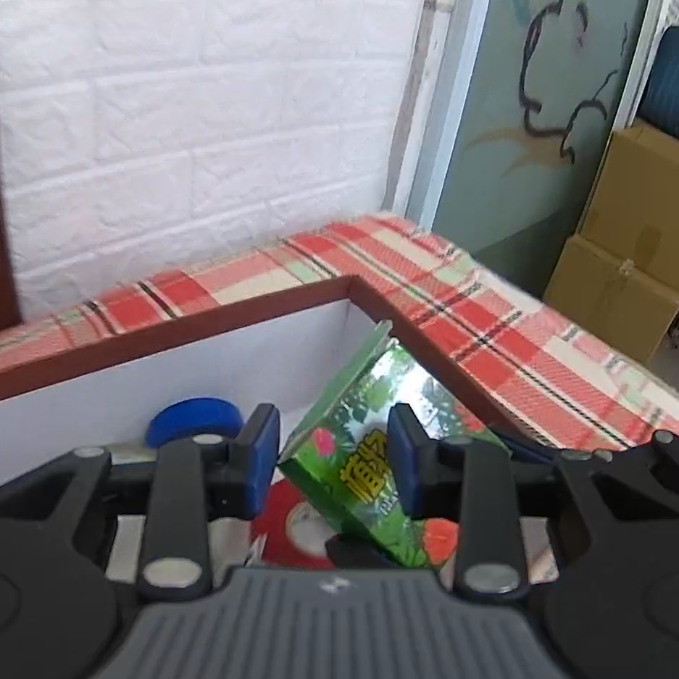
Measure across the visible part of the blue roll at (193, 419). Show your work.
Actual size ~ 5.0 cm
Endpoints: (147, 428), (239, 412)
Apparent size = sqrt((239 - 147)**2 + (428 - 412)**2) = 93 px
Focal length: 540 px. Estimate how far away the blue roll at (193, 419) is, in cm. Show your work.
Depth = focal length * actual size / apparent size = 540 * 5.0 / 93 = 29.0 cm
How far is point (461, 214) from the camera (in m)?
0.862
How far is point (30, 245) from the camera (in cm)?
38.2
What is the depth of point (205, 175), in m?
0.483
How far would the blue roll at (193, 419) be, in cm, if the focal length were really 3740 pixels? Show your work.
Depth = focal length * actual size / apparent size = 3740 * 5.0 / 93 = 201.1 cm
